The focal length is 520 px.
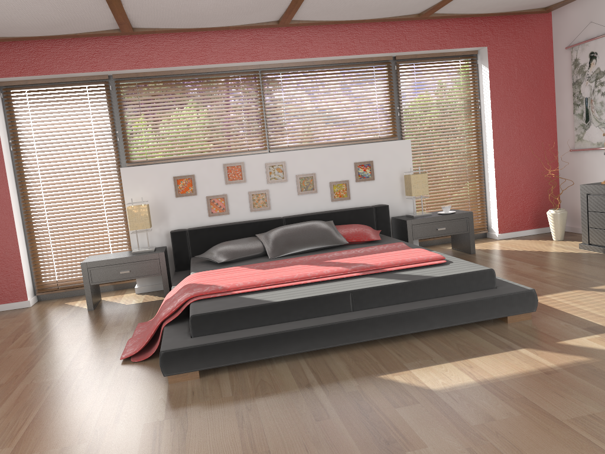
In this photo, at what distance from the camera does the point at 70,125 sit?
507 centimetres

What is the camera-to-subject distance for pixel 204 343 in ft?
8.99

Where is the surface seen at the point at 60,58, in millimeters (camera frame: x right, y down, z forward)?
(-2207, -1534, 4780)

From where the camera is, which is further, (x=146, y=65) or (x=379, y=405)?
(x=146, y=65)

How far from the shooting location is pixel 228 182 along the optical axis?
5087 mm

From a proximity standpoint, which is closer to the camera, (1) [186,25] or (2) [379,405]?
(2) [379,405]

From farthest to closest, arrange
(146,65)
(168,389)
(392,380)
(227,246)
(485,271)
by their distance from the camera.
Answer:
(146,65)
(227,246)
(485,271)
(168,389)
(392,380)

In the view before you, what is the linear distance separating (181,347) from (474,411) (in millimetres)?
1459

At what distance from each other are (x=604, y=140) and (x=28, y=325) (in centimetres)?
557

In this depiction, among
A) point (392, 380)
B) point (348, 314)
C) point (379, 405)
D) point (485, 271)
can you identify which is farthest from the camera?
point (485, 271)

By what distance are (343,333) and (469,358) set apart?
2.17 feet

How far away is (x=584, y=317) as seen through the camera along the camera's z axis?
10.1 ft

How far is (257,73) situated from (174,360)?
351 centimetres

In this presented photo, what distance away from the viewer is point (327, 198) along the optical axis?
5.31 meters

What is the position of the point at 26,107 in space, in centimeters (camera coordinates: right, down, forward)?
(-259, -112, 491)

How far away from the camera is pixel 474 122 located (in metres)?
5.85

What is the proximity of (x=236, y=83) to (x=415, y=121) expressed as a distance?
1.97m

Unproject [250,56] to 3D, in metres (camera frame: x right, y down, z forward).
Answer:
(-0.51, -1.67, 5.13)

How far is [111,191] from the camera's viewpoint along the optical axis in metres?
5.15

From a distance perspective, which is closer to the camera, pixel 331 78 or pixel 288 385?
pixel 288 385

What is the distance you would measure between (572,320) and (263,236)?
251 cm

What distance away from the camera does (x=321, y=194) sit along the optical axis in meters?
5.30

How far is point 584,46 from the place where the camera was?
17.4 ft
